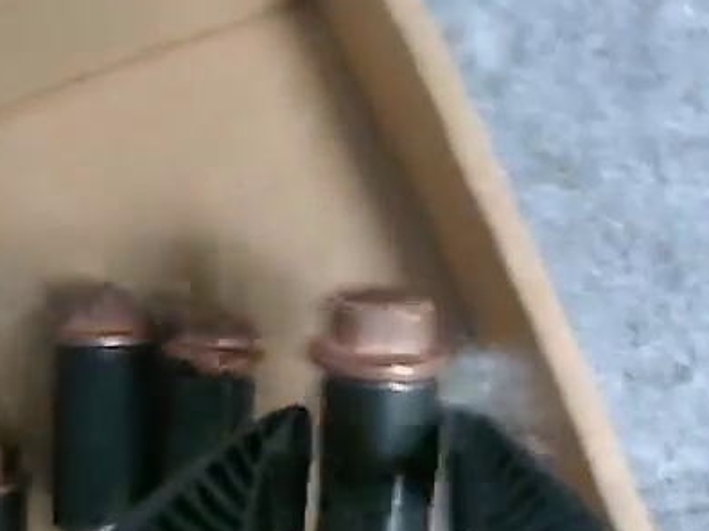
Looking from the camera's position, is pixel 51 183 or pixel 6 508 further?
pixel 51 183

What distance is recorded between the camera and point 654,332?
182mm

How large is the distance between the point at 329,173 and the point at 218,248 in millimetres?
30

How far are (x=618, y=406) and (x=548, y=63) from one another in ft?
0.267

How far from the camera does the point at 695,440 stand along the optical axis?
0.179 m

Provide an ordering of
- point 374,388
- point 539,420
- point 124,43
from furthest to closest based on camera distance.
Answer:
point 124,43
point 539,420
point 374,388

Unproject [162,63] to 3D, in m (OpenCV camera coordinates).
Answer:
(-0.042, -0.045, 0.182)

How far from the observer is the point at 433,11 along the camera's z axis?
0.191 metres

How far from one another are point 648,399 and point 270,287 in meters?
0.088

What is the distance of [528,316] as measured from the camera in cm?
14.0

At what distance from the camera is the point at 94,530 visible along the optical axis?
0.514 feet

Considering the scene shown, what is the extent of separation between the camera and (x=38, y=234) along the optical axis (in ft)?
0.583

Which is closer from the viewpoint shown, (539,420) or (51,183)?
(539,420)

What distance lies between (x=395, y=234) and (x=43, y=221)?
76 millimetres

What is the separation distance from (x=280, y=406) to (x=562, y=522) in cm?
8.5

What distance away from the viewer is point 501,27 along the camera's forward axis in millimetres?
192

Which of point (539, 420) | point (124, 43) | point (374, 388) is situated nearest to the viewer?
point (374, 388)

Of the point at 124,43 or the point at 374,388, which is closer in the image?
the point at 374,388

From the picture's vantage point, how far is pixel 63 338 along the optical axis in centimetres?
16.1

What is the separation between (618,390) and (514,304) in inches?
1.98

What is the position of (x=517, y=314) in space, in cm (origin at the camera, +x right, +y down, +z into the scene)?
(3.0, 0.9, 14.5)

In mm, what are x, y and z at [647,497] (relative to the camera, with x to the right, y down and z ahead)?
(65, 51, 176)

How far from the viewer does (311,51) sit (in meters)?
0.186
